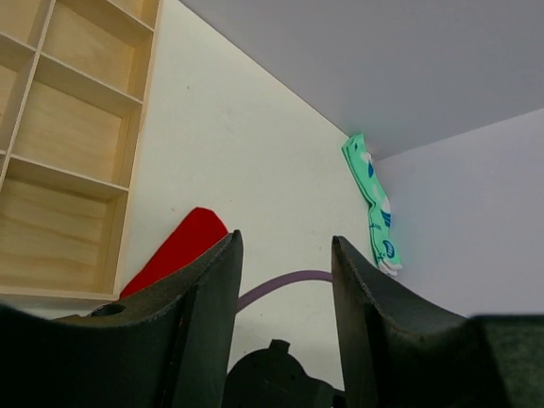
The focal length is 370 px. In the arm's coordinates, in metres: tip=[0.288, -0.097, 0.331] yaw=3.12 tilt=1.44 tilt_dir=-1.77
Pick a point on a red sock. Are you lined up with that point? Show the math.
Red sock: at (200, 230)
Going straight down, the gripper lands at: (5, 313)
Error right in the picture ≈ 0.183 m
Error up in the picture ≈ 0.135 m
Picture right, in the arm's axes = (cos(yaw), sin(yaw)) = (cos(3.12), sin(3.12)) = (-1.000, 0.022)
Picture up, in the arm's axes = (-sin(yaw), cos(yaw)) = (-0.022, -1.000)
Move = error right × picture right + error up × picture up = 0.183 × (-1.000, 0.022) + 0.135 × (-0.022, -1.000) = (-0.186, -0.131) m
Target = tip + move = (0.288, -0.097) + (-0.186, -0.131) = (0.102, -0.228) m
Distance to move = √((-0.186)² + (-0.131)²) = 0.228 m
Lined up (within 0.02 m)? 0.228 ≥ 0.02, so no
